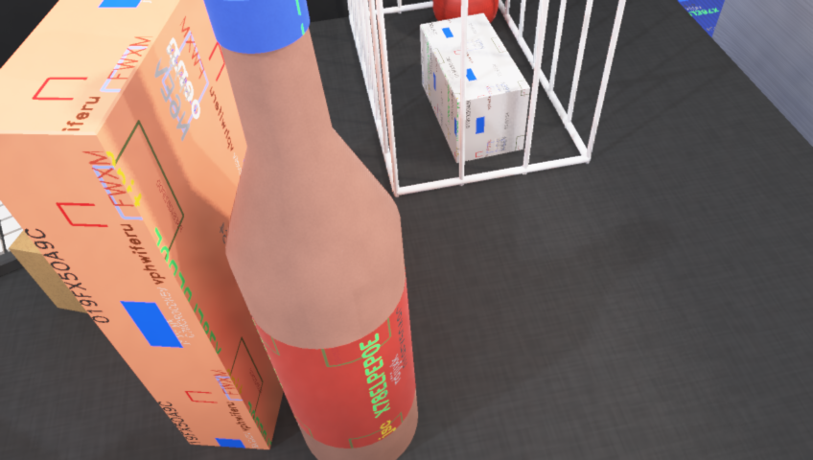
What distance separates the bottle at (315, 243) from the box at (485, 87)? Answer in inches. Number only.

12.8

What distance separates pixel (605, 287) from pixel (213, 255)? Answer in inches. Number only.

11.6

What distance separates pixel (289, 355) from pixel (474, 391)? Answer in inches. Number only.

6.9

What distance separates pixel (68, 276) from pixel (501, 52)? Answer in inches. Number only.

15.9

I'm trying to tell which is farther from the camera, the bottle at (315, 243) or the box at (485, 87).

box

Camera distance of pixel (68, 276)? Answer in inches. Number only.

10.6

